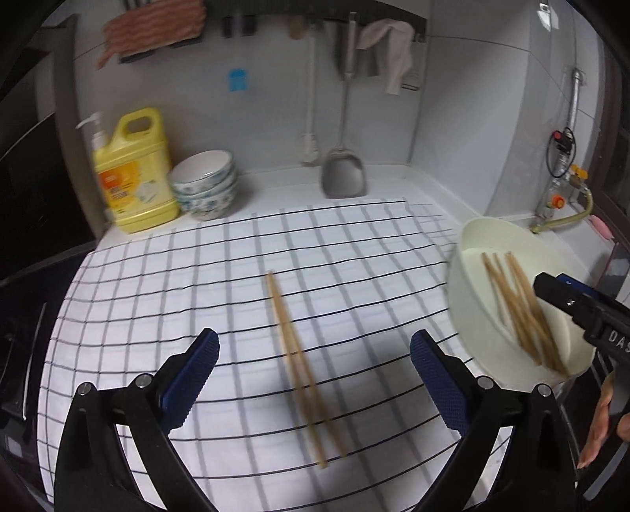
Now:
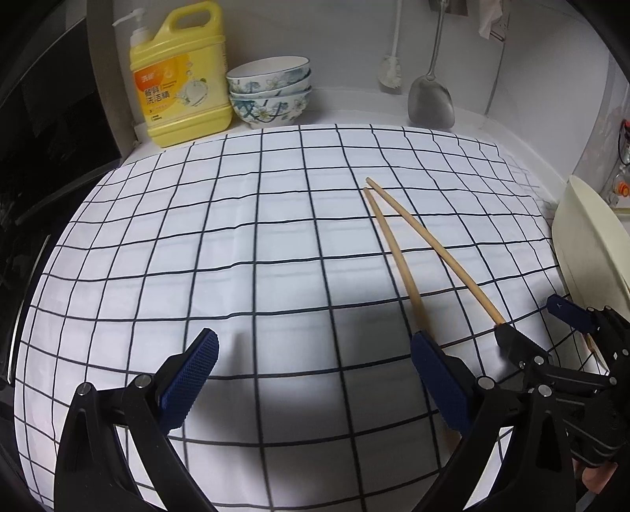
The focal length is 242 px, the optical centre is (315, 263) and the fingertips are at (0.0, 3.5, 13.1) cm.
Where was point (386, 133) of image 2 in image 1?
[295, 215]
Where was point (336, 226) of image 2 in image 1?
[245, 308]
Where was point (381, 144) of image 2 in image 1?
[289, 228]
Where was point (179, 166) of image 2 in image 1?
[141, 258]
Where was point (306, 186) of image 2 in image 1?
[227, 276]
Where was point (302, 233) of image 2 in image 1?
[222, 315]
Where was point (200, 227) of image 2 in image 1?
[160, 311]
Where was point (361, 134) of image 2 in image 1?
[274, 220]
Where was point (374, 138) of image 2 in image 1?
[284, 223]
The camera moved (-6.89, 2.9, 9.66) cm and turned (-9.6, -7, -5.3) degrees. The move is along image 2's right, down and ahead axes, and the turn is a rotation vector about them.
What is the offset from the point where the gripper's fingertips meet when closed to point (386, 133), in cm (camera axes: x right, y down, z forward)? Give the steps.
Same point in image 1: (295, 215)
Lens distortion: too large to triangulate
Depth ≈ 27.5 cm
Right of the camera ≈ 9.4 cm
Down from the camera ≈ -17.1 cm
Offset = (right, down, depth) - fingertips = (9.4, -17.1, 27.5) - (0.0, 3.5, 13.1) = (9.4, -20.6, 14.4) cm
Between the fingers? no
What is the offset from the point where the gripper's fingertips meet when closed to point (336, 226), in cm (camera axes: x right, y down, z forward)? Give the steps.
Same point in image 1: (245, 308)
Lens distortion: too large to triangulate
Depth ≈ 18.9 cm
Right of the camera = (x - centre x) × depth / focal length = (336 - 315) × 18.9 / 242 = 1.6 cm
Down from the camera = (y - centre y) × depth / focal length = (226 - 263) × 18.9 / 242 = -2.9 cm
Offset = (right, down, depth) - fingertips = (1.6, -2.9, 18.9) - (0.0, 3.5, 13.1) = (1.6, -6.4, 5.8) cm
Between the fingers? no
